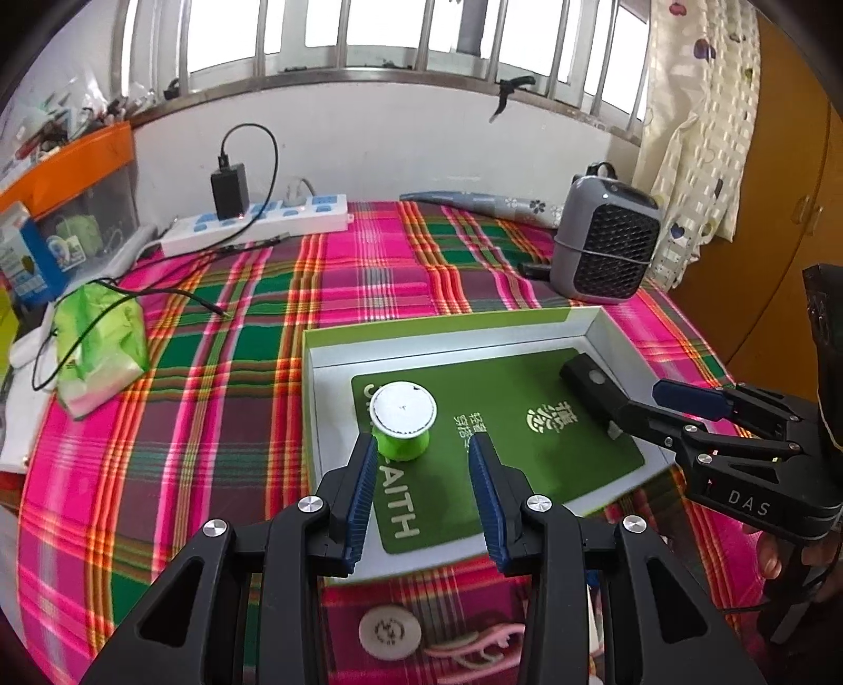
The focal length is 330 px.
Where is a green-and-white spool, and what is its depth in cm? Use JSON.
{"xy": [402, 410], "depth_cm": 16.1}
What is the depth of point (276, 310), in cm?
25.2
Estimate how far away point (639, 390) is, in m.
0.21
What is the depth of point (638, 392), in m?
0.21
